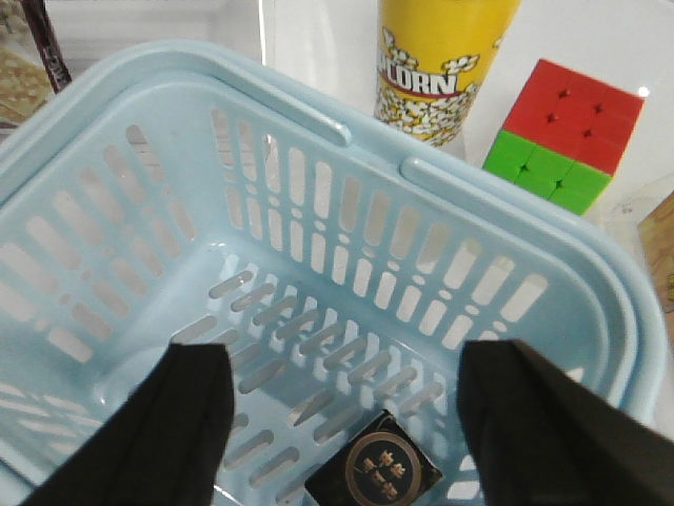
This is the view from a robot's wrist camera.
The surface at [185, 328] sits 40.1cm from the camera.
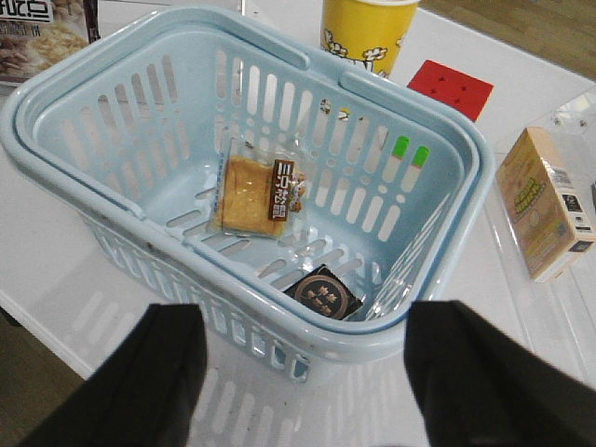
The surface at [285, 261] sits 47.2cm from the camera.
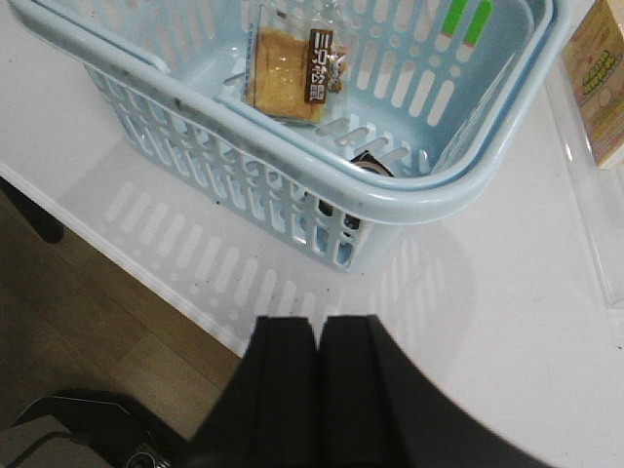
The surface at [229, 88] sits 48.4cm from the camera.
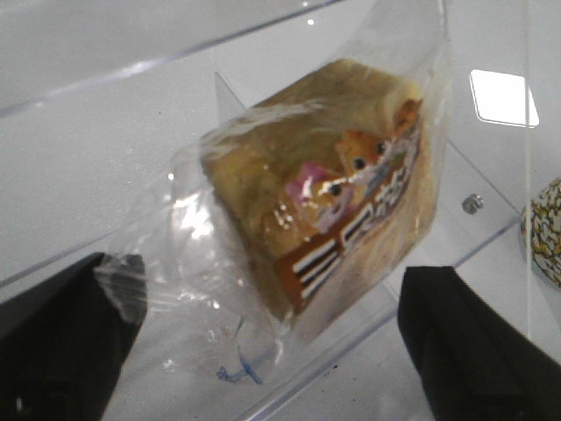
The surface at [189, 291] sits 15.7cm from the camera.
